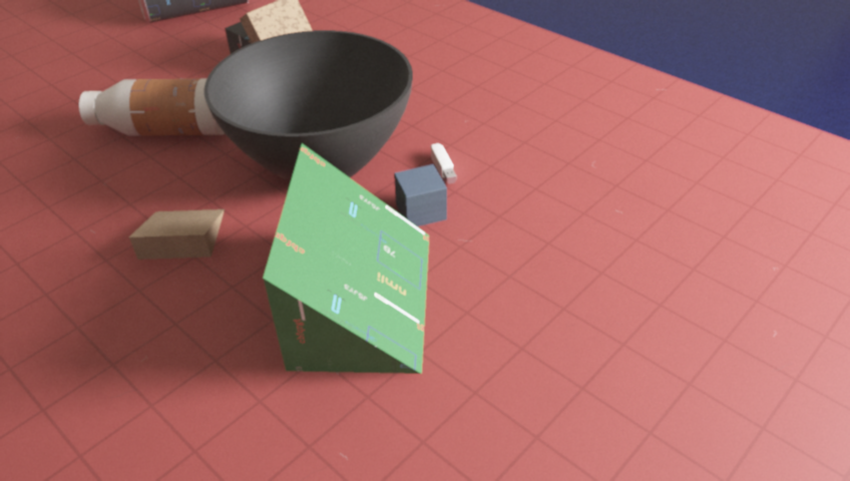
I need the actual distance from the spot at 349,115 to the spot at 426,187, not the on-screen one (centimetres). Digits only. 14.7
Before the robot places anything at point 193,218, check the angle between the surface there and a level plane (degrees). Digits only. 22
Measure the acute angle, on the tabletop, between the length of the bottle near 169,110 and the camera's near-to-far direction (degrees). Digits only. 88
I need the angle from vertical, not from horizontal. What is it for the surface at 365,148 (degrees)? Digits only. 26
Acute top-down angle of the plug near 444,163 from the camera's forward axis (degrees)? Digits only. 15
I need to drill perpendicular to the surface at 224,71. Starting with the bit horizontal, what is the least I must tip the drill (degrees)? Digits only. 10
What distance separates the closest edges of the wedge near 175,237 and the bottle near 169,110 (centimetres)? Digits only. 9.3
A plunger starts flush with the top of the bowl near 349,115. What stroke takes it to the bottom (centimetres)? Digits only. 7.6
